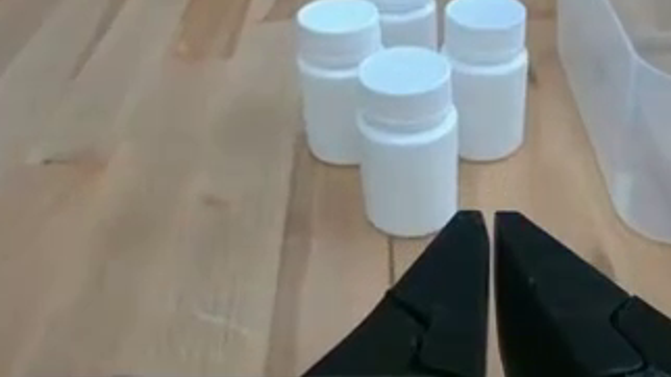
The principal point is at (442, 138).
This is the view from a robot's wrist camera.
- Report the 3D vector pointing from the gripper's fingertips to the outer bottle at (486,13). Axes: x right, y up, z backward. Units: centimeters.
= (1.0, 7.0, -18.5)
